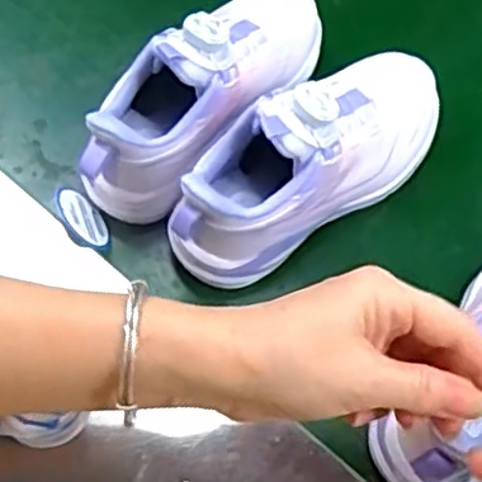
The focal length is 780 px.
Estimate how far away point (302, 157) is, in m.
0.46
